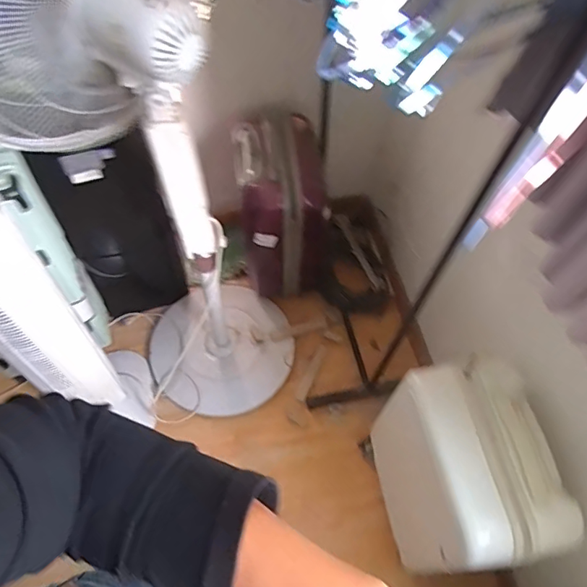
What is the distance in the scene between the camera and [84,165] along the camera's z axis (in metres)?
0.998

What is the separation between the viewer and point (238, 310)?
4.712 feet

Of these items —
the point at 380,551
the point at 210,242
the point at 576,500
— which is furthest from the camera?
the point at 380,551

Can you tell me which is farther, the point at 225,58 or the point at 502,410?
the point at 225,58

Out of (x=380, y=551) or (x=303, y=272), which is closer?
(x=380, y=551)

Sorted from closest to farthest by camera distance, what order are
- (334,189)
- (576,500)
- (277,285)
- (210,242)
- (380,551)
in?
(576,500), (210,242), (380,551), (277,285), (334,189)

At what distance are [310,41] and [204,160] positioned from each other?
41.7cm

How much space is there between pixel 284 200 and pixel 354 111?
64.9 centimetres

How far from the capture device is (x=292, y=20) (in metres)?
1.039

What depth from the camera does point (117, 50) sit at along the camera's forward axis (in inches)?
24.25

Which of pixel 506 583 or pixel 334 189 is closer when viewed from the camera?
pixel 506 583

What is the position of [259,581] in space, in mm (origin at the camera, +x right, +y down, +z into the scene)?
(-16, 137, 230)

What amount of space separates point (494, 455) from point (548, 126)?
1.954 ft

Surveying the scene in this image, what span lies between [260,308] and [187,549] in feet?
4.034

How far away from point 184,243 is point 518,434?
700 mm

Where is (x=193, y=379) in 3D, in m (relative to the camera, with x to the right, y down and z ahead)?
(-0.280, 0.241, 1.351)

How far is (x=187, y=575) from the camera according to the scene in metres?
0.243

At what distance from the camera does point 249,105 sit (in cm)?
119.6

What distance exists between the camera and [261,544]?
23.7 cm

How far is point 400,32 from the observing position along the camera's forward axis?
0.494 meters

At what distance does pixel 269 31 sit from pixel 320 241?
607 millimetres

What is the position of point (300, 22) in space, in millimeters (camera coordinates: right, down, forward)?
(15, -587, 1046)

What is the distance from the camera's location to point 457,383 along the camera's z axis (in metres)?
0.863
